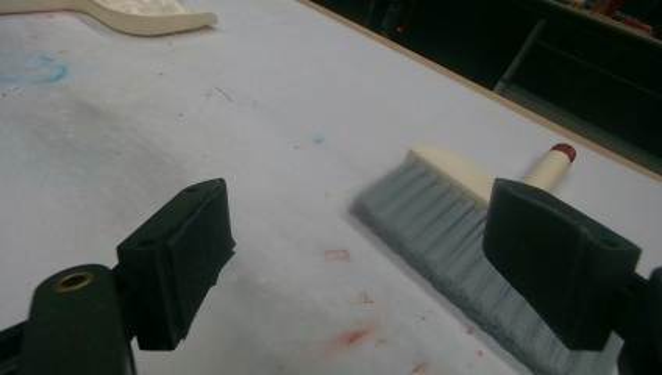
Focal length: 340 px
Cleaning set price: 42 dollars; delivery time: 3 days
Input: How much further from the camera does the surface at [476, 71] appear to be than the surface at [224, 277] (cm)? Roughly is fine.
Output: About 148cm
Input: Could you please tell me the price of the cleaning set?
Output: The cleaning set costs 42 dollars.
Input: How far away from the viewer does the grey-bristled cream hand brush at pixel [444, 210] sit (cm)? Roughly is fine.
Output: About 21cm
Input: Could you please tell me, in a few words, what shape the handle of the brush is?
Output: Roughly cylindrical, like a rod
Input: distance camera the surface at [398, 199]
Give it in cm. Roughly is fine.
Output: About 21cm
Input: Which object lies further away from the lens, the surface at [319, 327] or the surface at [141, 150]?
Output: The surface at [141, 150]
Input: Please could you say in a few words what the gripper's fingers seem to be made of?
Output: Dark plastic or rubber
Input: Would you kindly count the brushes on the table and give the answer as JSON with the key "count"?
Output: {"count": 1}
